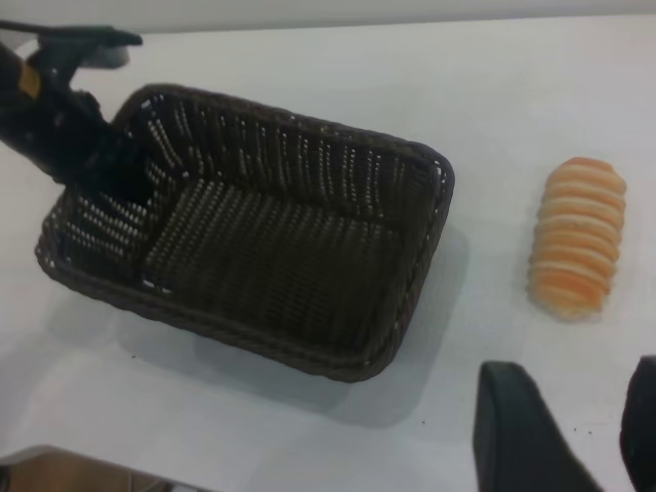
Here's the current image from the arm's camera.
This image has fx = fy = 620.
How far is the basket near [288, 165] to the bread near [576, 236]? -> I get 246 mm.
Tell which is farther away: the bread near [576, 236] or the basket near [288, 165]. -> That would be the basket.
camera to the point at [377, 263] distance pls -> Estimated at 554 mm.
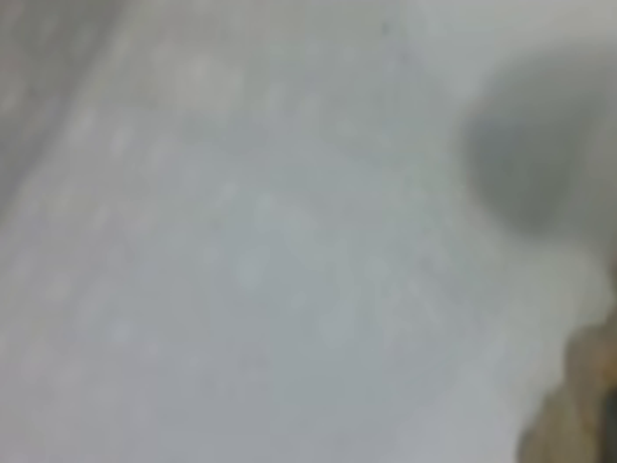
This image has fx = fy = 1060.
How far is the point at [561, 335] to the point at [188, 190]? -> I get 56 mm.
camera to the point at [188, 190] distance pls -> Estimated at 153 mm.
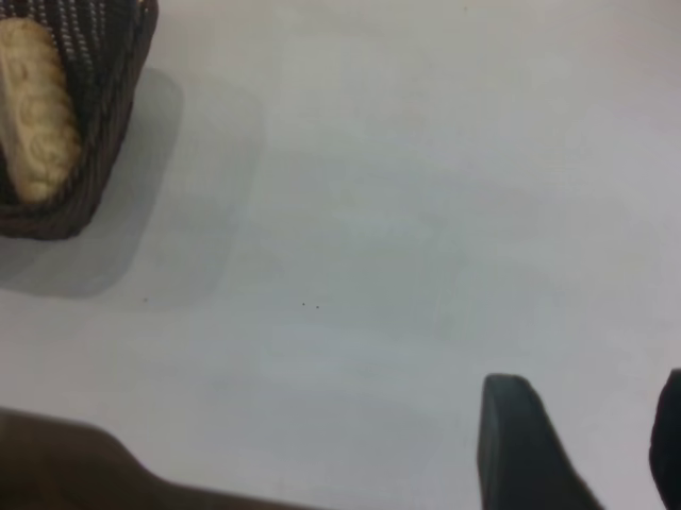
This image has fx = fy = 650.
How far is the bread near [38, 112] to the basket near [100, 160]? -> I get 64 mm.
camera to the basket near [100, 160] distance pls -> Estimated at 385 mm.
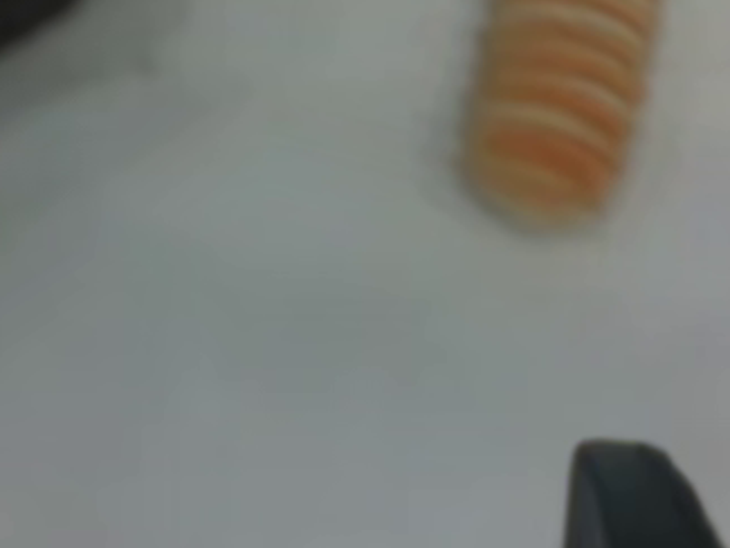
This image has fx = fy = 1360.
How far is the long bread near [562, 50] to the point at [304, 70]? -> I get 109 mm.
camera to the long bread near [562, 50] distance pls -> Estimated at 489 mm.
